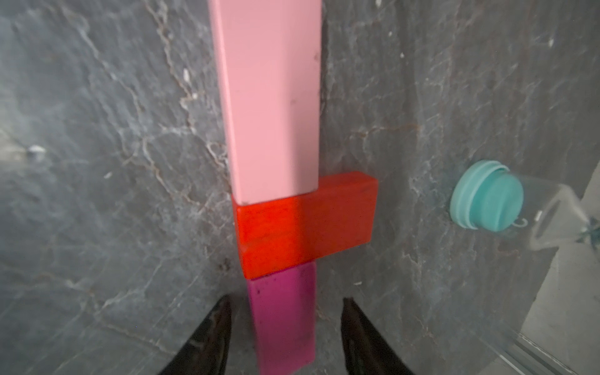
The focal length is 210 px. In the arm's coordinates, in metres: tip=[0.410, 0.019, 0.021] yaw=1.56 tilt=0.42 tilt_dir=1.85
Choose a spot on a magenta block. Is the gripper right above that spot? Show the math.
Magenta block: pixel (282, 318)
Where the gripper would land: (290, 308)
Gap right in the picture ~ -0.005 m
Gap up in the picture ~ 0.000 m
Picture right, in the arm's axes = (cos(yaw), sin(yaw)) = (cos(1.56), sin(1.56)) = (0.011, 1.000)
Picture up, in the arm's axes = (-sin(yaw), cos(yaw)) = (-1.000, 0.011)
Move = gap right * picture right + gap up * picture up = -0.005 * (0.011, 1.000) + 0.000 * (-1.000, 0.011) = (0.000, -0.005) m
Target = tip + move = (0.410, 0.019) + (0.000, -0.005) = (0.410, 0.014) m
Distance to move = sqrt(0.000**2 + (-0.005)**2) = 0.005 m
Lined up (within 0.02 m)? 0.005 < 0.02, so yes
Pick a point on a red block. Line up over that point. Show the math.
Red block: pixel (305, 224)
Where the gripper would land: (290, 308)
Gap right in the picture ~ 0.004 m
Gap up in the picture ~ 0.041 m
Picture right, in the arm's axes = (cos(yaw), sin(yaw)) = (cos(1.56), sin(1.56)) = (0.011, 1.000)
Picture up, in the arm's axes = (-sin(yaw), cos(yaw)) = (-1.000, 0.011)
Move = gap right * picture right + gap up * picture up = 0.004 * (0.011, 1.000) + 0.041 * (-1.000, 0.011) = (-0.041, 0.004) m
Target = tip + move = (0.410, 0.019) + (-0.041, 0.004) = (0.369, 0.023) m
Distance to move = sqrt((-0.041)**2 + 0.004**2) = 0.041 m
Lined up before moving (within 0.02 m)? 0.041 >= 0.02, so no
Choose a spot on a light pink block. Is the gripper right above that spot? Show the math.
Light pink block: pixel (272, 97)
Where the gripper would land: (290, 308)
Gap right in the picture ~ -0.008 m
Gap up in the picture ~ 0.082 m
Picture right, in the arm's axes = (cos(yaw), sin(yaw)) = (cos(1.56), sin(1.56)) = (0.011, 1.000)
Picture up, in the arm's axes = (-sin(yaw), cos(yaw)) = (-1.000, 0.011)
Move = gap right * picture right + gap up * picture up = -0.008 * (0.011, 1.000) + 0.082 * (-1.000, 0.011) = (-0.082, -0.007) m
Target = tip + move = (0.410, 0.019) + (-0.082, -0.007) = (0.328, 0.012) m
Distance to move = sqrt((-0.082)**2 + (-0.007)**2) = 0.082 m
Lined up (within 0.02 m)? 0.082 >= 0.02, so no
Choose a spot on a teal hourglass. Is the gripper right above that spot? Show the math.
Teal hourglass: pixel (487, 194)
Where the gripper would land: (290, 308)
Gap right in the picture ~ 0.121 m
Gap up in the picture ~ 0.036 m
Picture right, in the arm's axes = (cos(yaw), sin(yaw)) = (cos(1.56), sin(1.56)) = (0.011, 1.000)
Picture up, in the arm's axes = (-sin(yaw), cos(yaw)) = (-1.000, 0.011)
Move = gap right * picture right + gap up * picture up = 0.121 * (0.011, 1.000) + 0.036 * (-1.000, 0.011) = (-0.035, 0.121) m
Target = tip + move = (0.410, 0.019) + (-0.035, 0.121) = (0.375, 0.140) m
Distance to move = sqrt((-0.035)**2 + 0.121**2) = 0.126 m
Lined up (within 0.02 m)? 0.126 >= 0.02, so no
